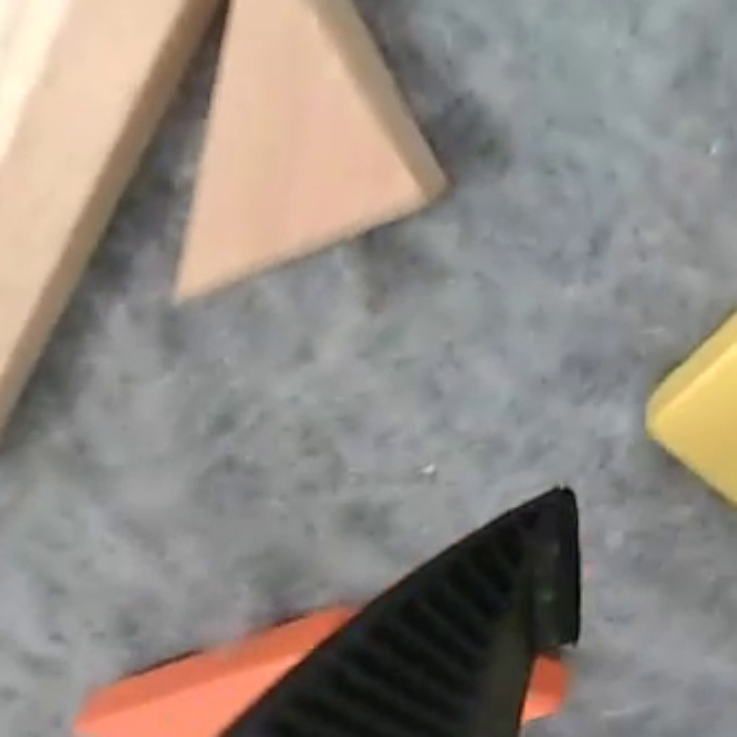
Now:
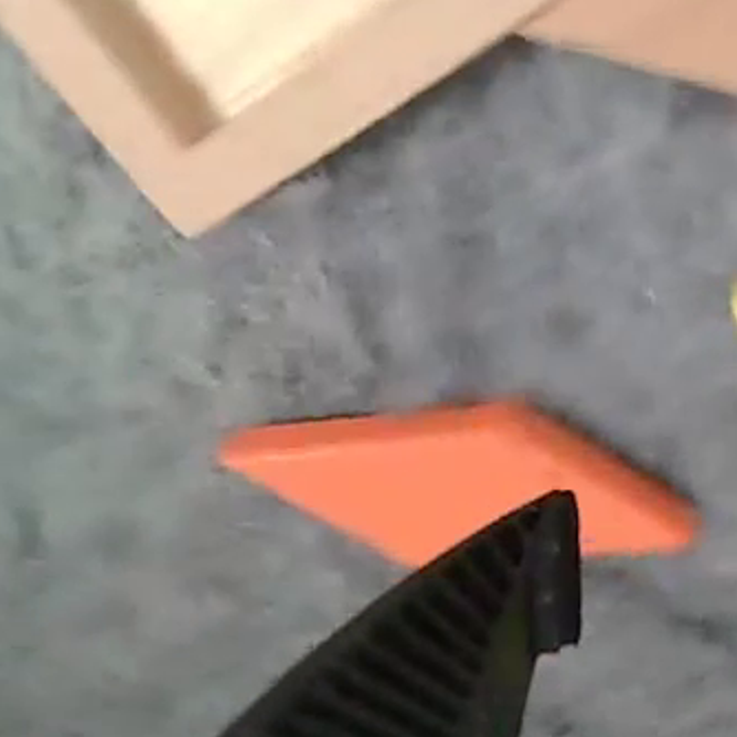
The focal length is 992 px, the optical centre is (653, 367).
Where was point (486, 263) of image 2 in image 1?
[260, 479]
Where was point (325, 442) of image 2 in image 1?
[164, 693]
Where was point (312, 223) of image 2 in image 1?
[81, 485]
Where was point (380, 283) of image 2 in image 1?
[168, 523]
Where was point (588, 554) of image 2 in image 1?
hidden
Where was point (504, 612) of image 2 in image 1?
on the gripper
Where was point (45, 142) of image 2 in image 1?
out of view
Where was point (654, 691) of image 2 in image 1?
out of view
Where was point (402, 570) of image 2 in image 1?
out of view
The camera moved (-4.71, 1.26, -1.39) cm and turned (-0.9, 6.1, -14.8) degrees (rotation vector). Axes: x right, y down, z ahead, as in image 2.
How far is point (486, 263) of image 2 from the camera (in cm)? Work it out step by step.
Same point in image 1: (260, 479)
Lens distortion: small
Without the rotation = (260, 479) rotated by (0.9, -6.1, 14.8) degrees = (119, 345)
Disparity in x = 119 - 486 = -367 px
Pixels from centre = 119 - 653 = -534 px
Depth = (focal length * move right - pixels from centre * move ahead) / disparity = (992 * (-4.71) - (-534) * (-1.39)) / (-367) = (-4672.32 - 742.26) / (-367) = -5414.58 / (-367) = 14.8 cm
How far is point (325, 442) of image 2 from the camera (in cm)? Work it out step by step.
Same point in image 1: (164, 693)
Lens distortion: small
Without the rotation = (164, 693) rotated by (0.9, -6.1, 14.8) degrees = (-43, 539)
Disparity in x = -43 - 325 = -368 px
Pixels from centre = -43 - 653 = -696 px
Depth = (focal length * move right - pixels from centre * move ahead) / disparity = (992 * (-4.71) - (-696) * (-1.39)) / (-368) = (-4672.32 - 967.44) / (-368) = -5639.76 / (-368) = 15.3 cm
